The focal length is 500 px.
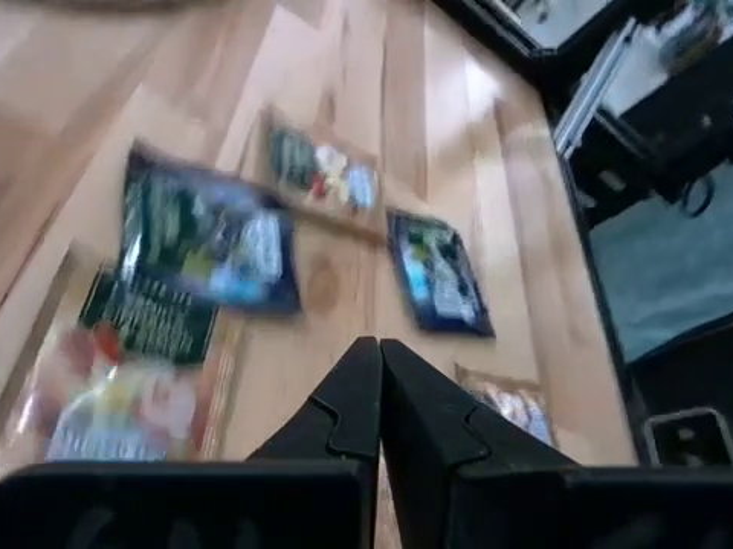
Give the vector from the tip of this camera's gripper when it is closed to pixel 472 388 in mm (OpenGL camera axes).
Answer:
(50, -39, -148)

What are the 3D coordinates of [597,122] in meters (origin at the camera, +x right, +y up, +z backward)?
(0.280, 0.184, -0.614)

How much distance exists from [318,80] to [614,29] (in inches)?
15.07

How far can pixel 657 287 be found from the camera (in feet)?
6.766

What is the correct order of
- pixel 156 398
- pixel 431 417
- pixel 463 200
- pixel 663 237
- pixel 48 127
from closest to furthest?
pixel 431 417 → pixel 156 398 → pixel 48 127 → pixel 463 200 → pixel 663 237

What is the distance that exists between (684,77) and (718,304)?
2.802 ft

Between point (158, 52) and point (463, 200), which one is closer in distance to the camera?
point (158, 52)

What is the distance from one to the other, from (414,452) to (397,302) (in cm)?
18.3

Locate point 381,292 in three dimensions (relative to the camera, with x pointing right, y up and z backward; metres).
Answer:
(0.007, -0.009, -0.252)

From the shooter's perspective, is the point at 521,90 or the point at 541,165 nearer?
the point at 541,165

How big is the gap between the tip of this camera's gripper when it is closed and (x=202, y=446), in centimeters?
8.3

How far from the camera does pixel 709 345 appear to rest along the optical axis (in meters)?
1.746

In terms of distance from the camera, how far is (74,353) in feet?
0.479

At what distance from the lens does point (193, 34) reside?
256 millimetres

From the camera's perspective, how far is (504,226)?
0.371 metres

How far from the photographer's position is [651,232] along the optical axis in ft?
7.230

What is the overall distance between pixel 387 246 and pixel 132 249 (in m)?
0.136

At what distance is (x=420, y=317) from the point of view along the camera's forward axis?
0.842 feet

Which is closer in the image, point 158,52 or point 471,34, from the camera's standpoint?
point 158,52

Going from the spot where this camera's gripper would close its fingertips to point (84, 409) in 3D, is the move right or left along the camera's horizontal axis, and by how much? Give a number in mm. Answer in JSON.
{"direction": "left", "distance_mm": 87}

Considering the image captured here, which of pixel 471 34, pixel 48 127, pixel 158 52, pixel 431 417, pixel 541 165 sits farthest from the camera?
pixel 471 34

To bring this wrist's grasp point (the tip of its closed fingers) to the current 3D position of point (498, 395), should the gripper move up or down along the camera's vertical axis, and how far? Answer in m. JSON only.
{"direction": "down", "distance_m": 0.045}

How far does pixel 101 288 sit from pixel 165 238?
3.3 centimetres

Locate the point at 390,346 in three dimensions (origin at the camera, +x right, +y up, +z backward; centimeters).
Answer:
(0.5, -1.5, -9.9)

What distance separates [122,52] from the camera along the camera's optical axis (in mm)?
220

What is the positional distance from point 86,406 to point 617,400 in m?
0.339

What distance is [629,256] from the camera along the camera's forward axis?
2250 mm
